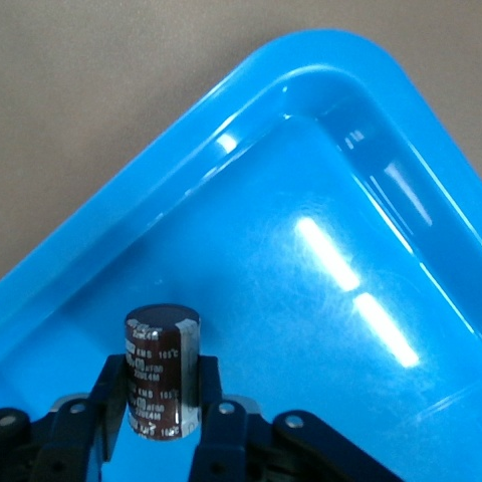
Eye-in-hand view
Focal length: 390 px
The overall length of the dark brown electrolytic capacitor at column 161, row 370 works out to 5.0 centimeters.
The camera is separated from the dark brown electrolytic capacitor at column 161, row 370 by 13.9 centimeters.
The width across the dark brown electrolytic capacitor at column 161, row 370 works out to 2.6 centimeters.
